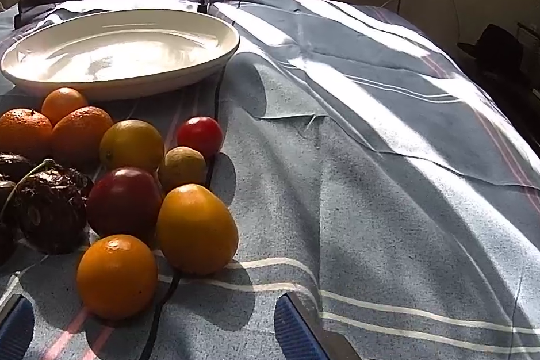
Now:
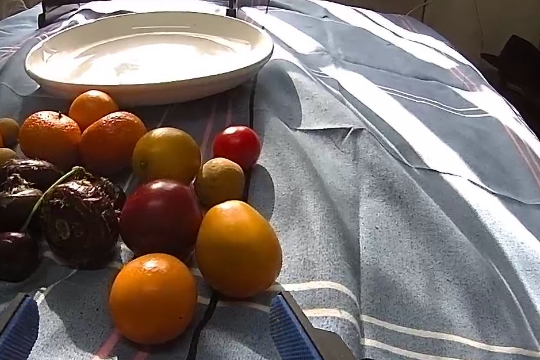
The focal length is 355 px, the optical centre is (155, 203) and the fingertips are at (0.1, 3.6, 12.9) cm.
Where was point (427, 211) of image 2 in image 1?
[388, 192]
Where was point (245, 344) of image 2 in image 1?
[202, 316]
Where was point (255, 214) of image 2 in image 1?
[211, 196]
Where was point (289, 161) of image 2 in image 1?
[250, 148]
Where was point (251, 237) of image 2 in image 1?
[205, 216]
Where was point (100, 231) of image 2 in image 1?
[68, 217]
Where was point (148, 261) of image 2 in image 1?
[111, 241]
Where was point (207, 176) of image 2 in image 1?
[169, 163]
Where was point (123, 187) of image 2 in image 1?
[92, 177]
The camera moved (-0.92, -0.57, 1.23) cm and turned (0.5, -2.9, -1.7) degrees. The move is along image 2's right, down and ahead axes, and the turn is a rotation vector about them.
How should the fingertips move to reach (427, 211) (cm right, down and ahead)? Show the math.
Match in image 1: (388, 192)
Lens distortion: too large to triangulate
Depth by eye ≈ 17.0 cm
Right of the camera ≈ 16.6 cm
Down from the camera ≈ 0.5 cm
From the fingertips = (right, down, depth) - fingertips = (16.6, 0.5, 17.0) - (0.1, 3.6, 12.9) = (16.5, -3.1, 4.1) cm
Between the fingers? no
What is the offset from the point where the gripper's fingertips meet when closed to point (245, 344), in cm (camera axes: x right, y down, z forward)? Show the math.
Match in image 1: (202, 316)
Lens distortion: too large to triangulate
Depth by eye ≈ 12.4 cm
Right of the camera ≈ 3.4 cm
Down from the camera ≈ 5.3 cm
From the fingertips = (right, down, depth) - fingertips = (3.4, 5.3, 12.4) - (0.1, 3.6, 12.9) = (3.3, 1.7, -0.5) cm
Between the fingers? maybe
